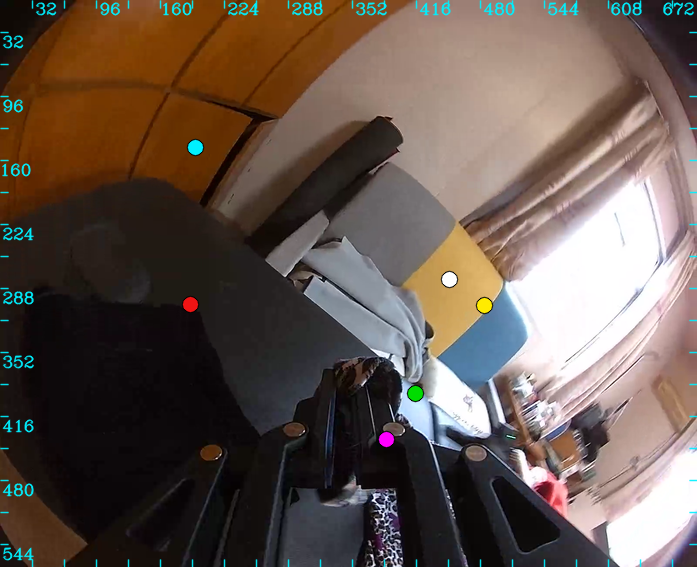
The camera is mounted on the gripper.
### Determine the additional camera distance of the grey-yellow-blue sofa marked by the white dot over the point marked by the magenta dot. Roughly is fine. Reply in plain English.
That's about 954 millimetres.

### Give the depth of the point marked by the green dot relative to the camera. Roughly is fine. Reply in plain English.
Approximately 590 millimetres.

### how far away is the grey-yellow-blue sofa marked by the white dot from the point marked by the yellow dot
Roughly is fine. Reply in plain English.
I get 223 millimetres.

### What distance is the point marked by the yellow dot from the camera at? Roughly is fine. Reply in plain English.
Close to 1068 millimetres.

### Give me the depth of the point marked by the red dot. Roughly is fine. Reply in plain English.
Somewhere near 322 millimetres.

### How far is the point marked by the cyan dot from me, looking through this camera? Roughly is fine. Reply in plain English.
I'd say 640 millimetres.

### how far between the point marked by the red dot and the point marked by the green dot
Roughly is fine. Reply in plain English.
Around 507 millimetres.

